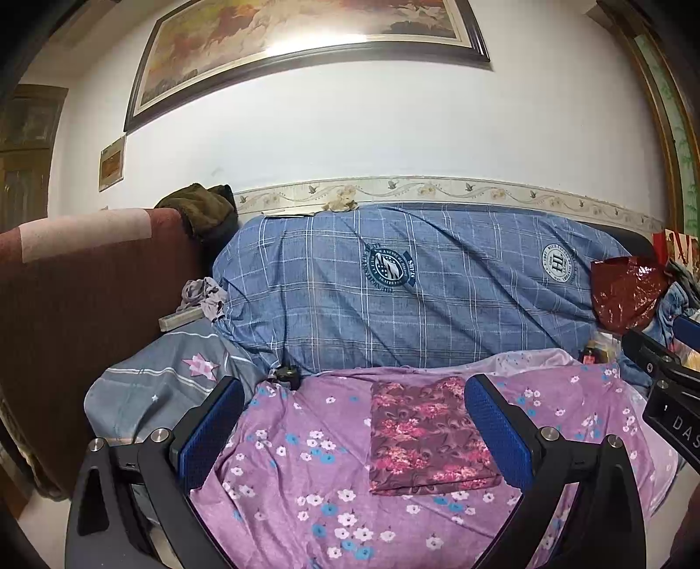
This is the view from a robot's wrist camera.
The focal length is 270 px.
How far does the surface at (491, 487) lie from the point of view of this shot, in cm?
32.0
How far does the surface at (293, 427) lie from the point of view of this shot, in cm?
50.1
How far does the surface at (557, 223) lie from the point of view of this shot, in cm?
70.9
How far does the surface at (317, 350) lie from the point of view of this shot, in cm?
73.1
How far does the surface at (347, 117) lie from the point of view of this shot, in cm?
88.6
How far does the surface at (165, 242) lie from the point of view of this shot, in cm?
68.7
